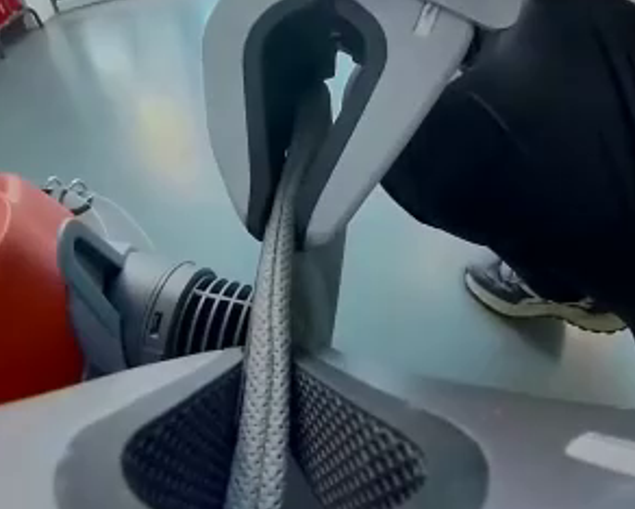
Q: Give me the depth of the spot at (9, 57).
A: about 1.099m
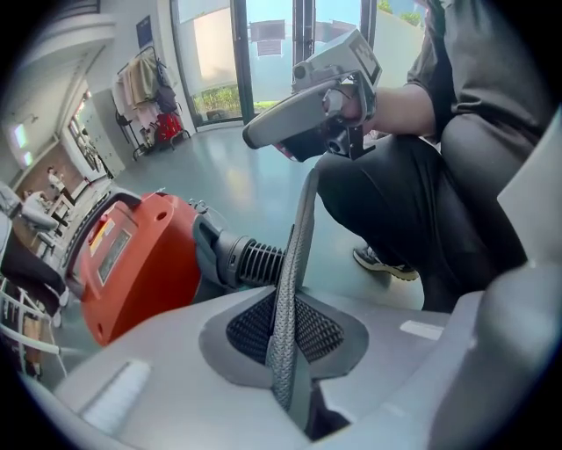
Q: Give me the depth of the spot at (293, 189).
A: about 0.820m
